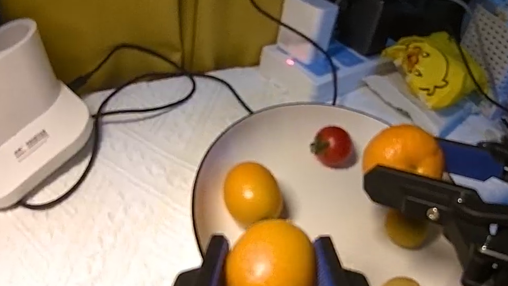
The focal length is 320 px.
(1) how far away is the bowl @ (327, 200) from the camera in this shot
Solution: 204 mm.
(2) Estimate the red tomato @ (333, 144)'s real width, not how big it looks in the image.
Solution: 29 mm.
